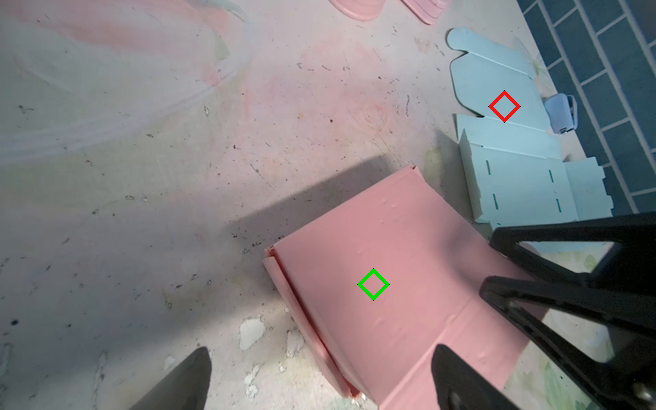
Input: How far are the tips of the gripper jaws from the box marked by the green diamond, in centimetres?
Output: 7.0
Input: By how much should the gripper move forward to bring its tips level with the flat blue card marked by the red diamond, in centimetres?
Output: 32.8
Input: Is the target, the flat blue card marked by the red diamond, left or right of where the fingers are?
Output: right
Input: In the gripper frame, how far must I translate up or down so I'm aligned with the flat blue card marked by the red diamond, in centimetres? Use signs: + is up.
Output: +8.0
